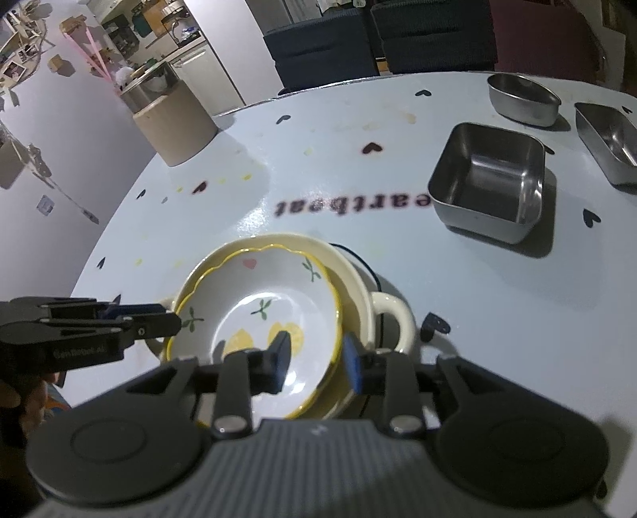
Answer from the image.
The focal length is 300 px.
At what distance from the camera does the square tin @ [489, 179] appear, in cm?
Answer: Roughly 26.7cm.
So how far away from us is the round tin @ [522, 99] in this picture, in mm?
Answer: Roughly 259mm.
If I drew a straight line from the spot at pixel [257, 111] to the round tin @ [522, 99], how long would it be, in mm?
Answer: I'd say 505mm.
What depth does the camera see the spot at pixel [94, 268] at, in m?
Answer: About 0.489m from the camera.
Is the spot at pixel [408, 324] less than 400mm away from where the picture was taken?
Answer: yes
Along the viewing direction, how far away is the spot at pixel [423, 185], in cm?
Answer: 29.6cm.
